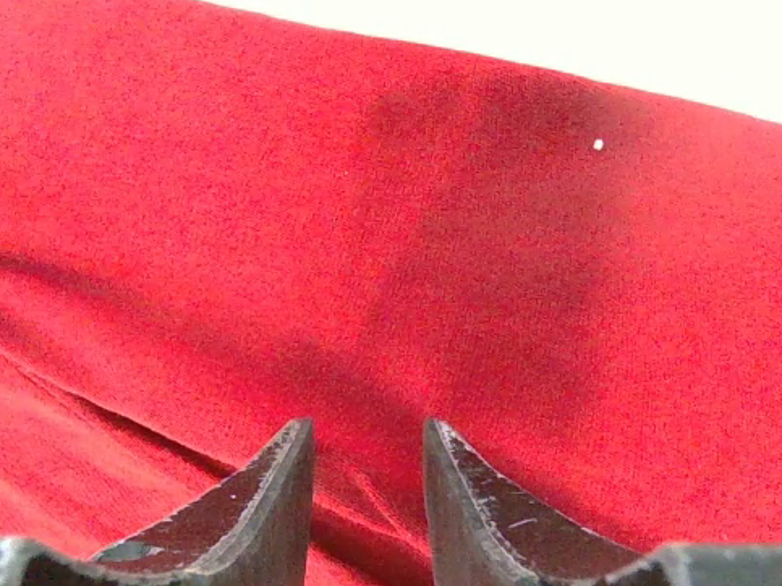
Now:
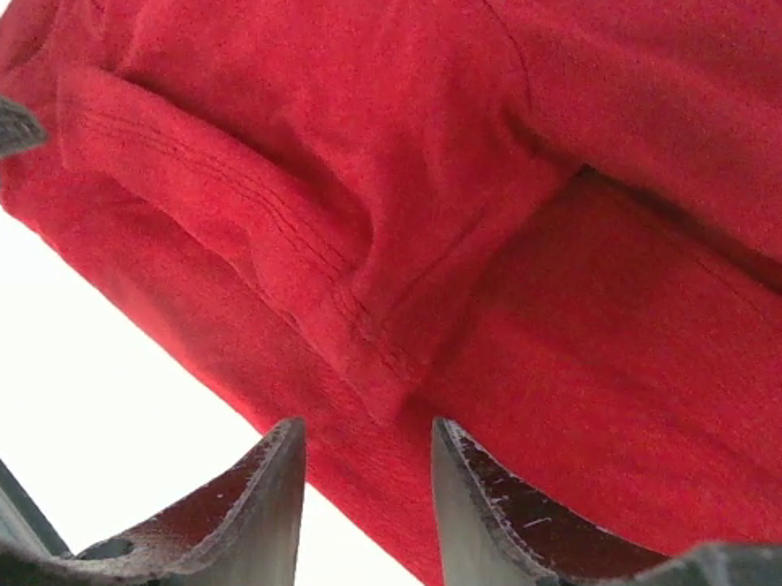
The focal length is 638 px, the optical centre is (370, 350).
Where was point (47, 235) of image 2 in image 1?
out of view
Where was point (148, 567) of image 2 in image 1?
on the gripper
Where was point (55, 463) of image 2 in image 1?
out of view
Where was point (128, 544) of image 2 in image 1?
on the gripper
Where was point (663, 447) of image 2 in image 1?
hidden
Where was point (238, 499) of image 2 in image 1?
on the gripper
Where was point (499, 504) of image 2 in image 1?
on the gripper
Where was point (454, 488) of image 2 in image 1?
on the gripper
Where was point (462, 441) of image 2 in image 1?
on the gripper
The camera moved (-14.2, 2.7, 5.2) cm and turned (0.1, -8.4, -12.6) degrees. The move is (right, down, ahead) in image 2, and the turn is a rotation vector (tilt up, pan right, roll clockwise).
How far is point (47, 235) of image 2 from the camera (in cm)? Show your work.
Same point in image 1: out of view, so can't triangulate
Depth ≈ 27.8 cm
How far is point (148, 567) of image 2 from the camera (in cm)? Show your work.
Same point in image 1: it moves with the camera, so can't triangulate
Depth ≈ 6.7 cm
